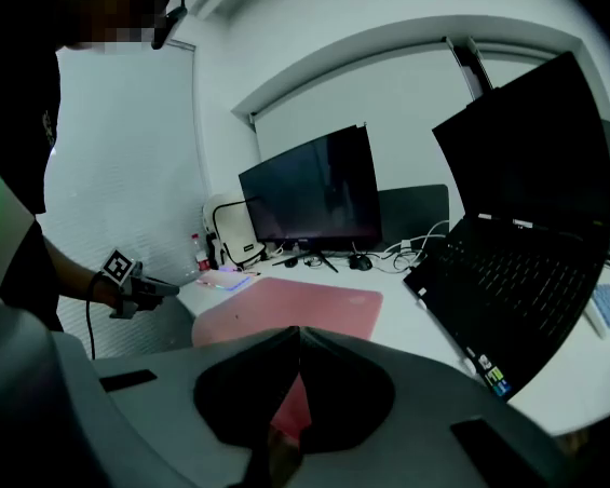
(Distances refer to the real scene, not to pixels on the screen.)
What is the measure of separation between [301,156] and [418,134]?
549mm

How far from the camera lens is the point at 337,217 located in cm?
55.1

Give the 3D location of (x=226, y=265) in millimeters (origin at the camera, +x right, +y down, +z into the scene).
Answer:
(-387, 103, 749)

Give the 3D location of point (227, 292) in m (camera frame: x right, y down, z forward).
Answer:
(-0.290, 0.180, 0.559)

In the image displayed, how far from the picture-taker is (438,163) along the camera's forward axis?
1.849 feet

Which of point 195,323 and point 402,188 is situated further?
point 402,188

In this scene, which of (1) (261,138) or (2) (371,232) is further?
(1) (261,138)

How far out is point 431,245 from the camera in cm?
50.2

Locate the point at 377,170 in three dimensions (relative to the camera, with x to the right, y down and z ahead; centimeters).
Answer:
(35.0, -35.8, 71.9)

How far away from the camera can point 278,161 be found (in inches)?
23.45

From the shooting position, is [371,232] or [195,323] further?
[371,232]

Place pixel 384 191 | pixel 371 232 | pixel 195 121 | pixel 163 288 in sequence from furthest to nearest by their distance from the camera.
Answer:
pixel 195 121 > pixel 384 191 > pixel 371 232 > pixel 163 288

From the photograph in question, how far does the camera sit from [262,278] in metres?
0.634

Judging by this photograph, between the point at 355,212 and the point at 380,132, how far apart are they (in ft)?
1.608

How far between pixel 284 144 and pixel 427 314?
1.088 meters

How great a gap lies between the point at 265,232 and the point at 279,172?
304 millimetres

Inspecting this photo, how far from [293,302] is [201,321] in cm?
27.4

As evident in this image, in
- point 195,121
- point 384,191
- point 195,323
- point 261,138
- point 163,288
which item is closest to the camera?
point 163,288

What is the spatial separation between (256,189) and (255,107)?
29.11 inches

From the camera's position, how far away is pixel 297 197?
607mm

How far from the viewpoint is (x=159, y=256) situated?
2.024 ft

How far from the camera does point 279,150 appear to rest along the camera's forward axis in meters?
0.972

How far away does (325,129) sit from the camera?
2.558 ft
